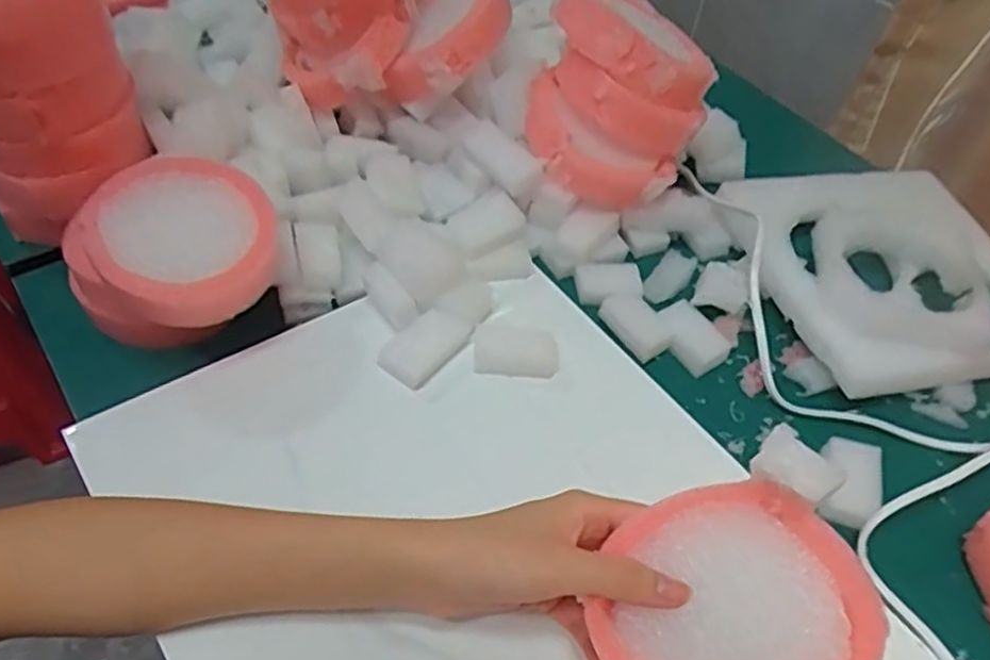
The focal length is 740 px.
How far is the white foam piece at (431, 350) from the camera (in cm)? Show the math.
Endpoints: (394, 378), (459, 318)
Real size ≈ 5.2 cm
Apparent size = √((459 − 394)² + (378 − 318)²) = 88 px
Depth = focal length × real size ÷ apparent size = 740 × 5.2 ÷ 88 = 43.7 cm
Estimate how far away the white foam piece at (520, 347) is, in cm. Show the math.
Endpoints: (472, 346), (559, 355)
Real size ≈ 5.2 cm
Apparent size = √((559 − 472)² + (355 − 346)²) = 87 px
Depth = focal length × real size ÷ apparent size = 740 × 5.2 ÷ 87 = 44.2 cm
